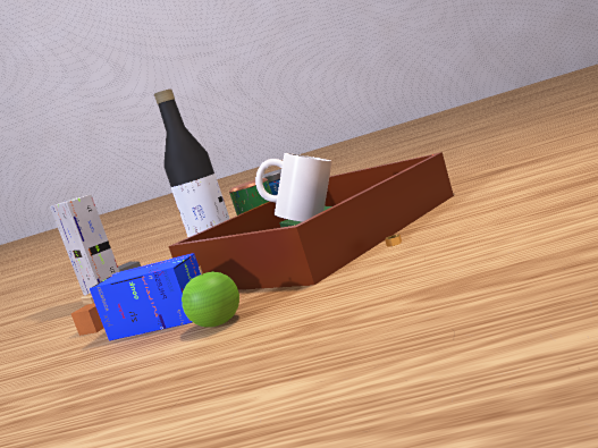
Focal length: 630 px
the block at (87, 320) depth: 86.8 cm
which nearer the mug at (297, 186) vs the box at (144, 297): the box
pixel (93, 319)/pixel (67, 213) closer to camera: pixel (93, 319)
